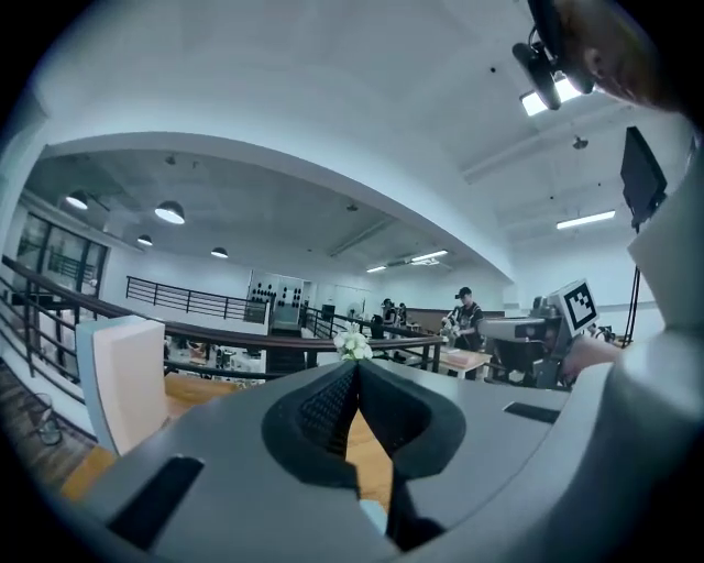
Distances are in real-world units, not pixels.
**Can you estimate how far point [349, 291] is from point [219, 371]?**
I'd say 4.78m.

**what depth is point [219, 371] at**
Looks like 0.69m.

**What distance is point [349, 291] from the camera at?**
5.43m, roughly.

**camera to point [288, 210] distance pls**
3.74m.

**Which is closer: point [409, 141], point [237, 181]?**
Point [409, 141], by the look of it.

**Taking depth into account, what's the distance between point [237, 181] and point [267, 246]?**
approx 2.61m

